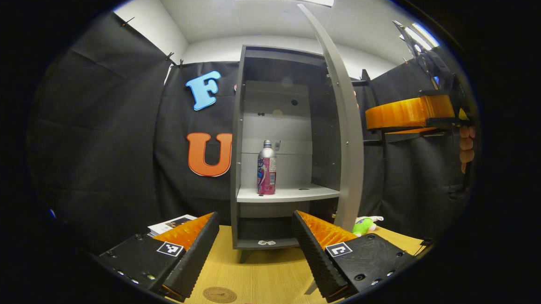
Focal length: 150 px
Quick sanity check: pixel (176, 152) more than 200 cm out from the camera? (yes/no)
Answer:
No.
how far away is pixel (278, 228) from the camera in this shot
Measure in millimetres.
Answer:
The camera is 536 mm from pixel (278, 228).
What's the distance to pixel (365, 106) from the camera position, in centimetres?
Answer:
97.8 cm or so.
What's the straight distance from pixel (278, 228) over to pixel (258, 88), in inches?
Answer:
Just about 30.1 in.
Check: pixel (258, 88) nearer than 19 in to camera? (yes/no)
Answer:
No.
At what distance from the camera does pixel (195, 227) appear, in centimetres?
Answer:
Maybe 10.7 cm.
